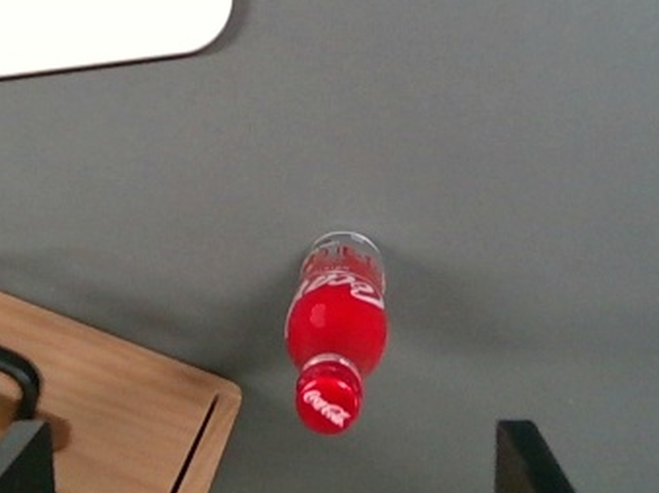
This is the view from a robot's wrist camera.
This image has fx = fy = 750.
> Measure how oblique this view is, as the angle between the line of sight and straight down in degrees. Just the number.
15
